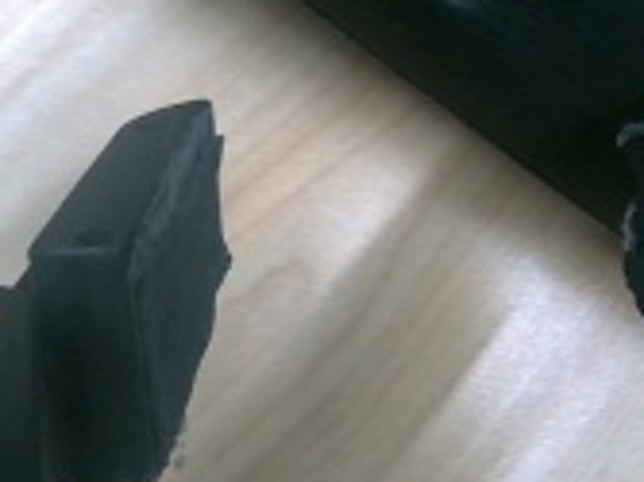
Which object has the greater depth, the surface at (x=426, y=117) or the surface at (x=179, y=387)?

The surface at (x=426, y=117).

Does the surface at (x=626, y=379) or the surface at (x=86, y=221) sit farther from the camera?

The surface at (x=626, y=379).

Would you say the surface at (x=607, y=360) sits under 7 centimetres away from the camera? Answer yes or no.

No.

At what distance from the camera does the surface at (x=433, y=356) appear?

13 centimetres.

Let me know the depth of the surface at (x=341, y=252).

13 centimetres.

